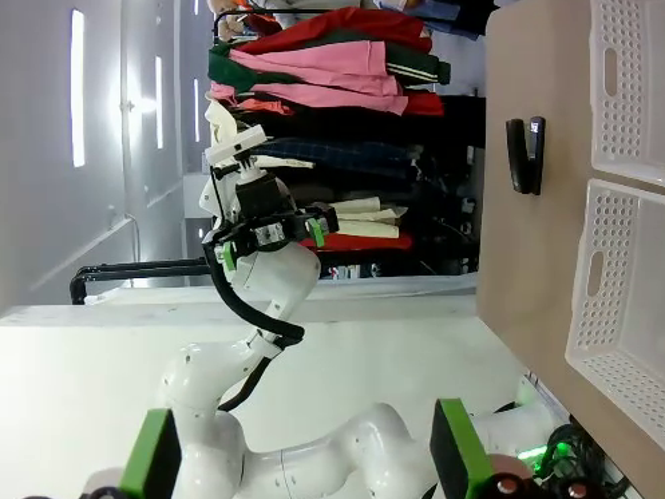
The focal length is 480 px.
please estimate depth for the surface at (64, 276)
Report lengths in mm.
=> 2655 mm
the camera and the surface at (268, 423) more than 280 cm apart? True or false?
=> False
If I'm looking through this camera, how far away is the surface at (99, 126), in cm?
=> 329 cm
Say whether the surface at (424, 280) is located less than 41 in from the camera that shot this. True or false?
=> False
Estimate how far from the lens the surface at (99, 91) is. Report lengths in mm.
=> 3268 mm
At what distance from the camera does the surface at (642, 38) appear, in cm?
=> 42 cm
